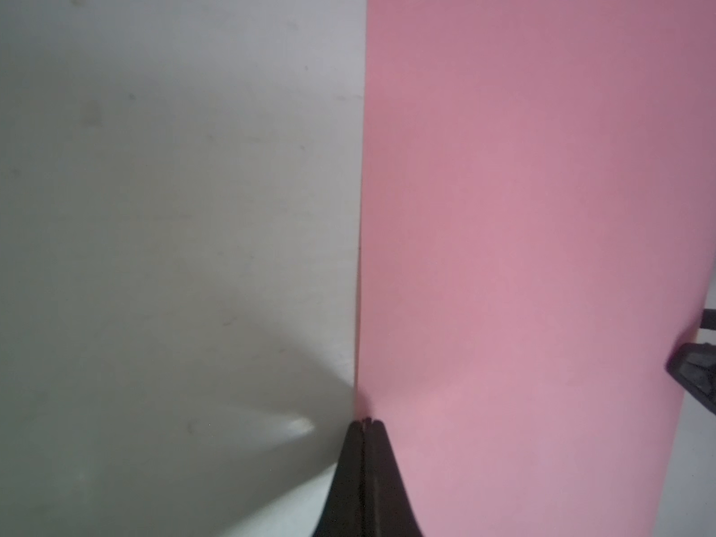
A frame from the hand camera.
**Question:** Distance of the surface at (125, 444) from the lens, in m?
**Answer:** 0.071 metres.

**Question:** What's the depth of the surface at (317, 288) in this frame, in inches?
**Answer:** 3.3 inches.

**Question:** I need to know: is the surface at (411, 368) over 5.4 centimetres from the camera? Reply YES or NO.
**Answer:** YES.

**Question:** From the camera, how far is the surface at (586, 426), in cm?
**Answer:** 15.1 centimetres.

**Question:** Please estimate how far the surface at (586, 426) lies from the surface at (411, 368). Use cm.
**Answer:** 11.9 centimetres.

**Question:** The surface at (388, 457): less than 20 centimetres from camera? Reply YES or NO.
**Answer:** YES.

